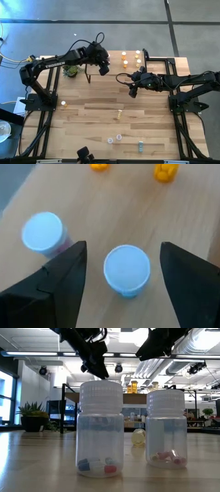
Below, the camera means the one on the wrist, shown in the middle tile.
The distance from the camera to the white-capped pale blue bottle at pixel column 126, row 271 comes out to 11.7 centimetres.
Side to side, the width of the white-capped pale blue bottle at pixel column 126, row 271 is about 2.6 centimetres.
